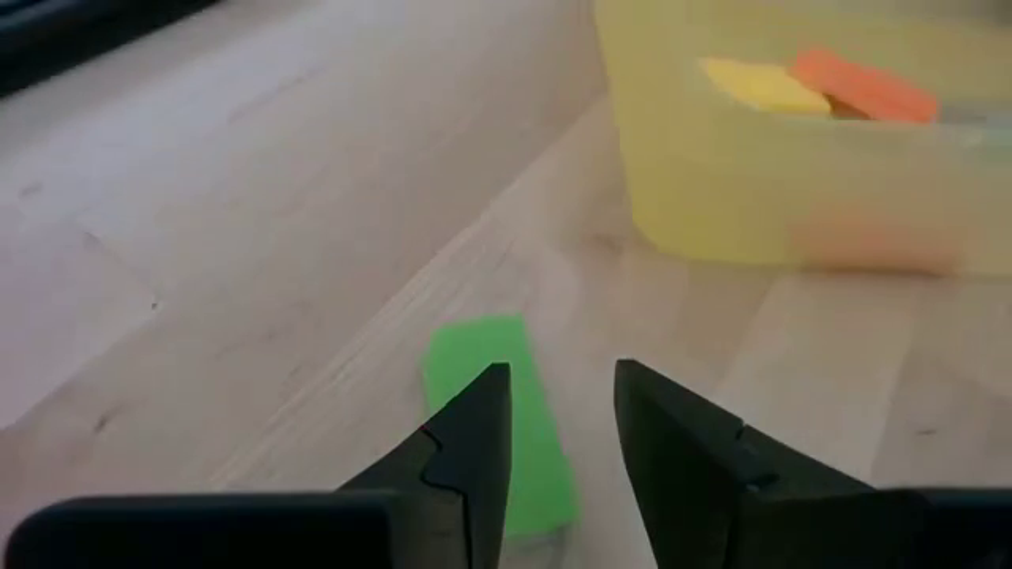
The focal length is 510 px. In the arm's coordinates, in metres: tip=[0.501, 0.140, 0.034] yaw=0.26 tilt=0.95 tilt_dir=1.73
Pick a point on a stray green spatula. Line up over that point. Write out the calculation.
Stray green spatula: at (536, 451)
Where the gripper would land: (532, 431)
Offset right in the picture: about 0.001 m
Offset up in the picture: about -0.004 m
Picture right, in the arm's axes = (cos(yaw), sin(yaw)) = (cos(0.26), sin(0.26)) = (0.966, 0.257)
Picture up, in the arm's axes = (-sin(yaw), cos(yaw)) = (-0.257, 0.966)
Move = offset right * picture right + offset up * picture up = 0.001 * (0.966, 0.257) + (-0.004) * (-0.257, 0.966) = (0.002, -0.004) m
Goal = tip + move = (0.501, 0.140) + (0.002, -0.004) = (0.503, 0.136) m
Distance to move = sqrt(0.002^2 + (-0.004)^2) = 0.004 m
Already lined up (within 0.02 m)? 0.004 < 0.02, so yes
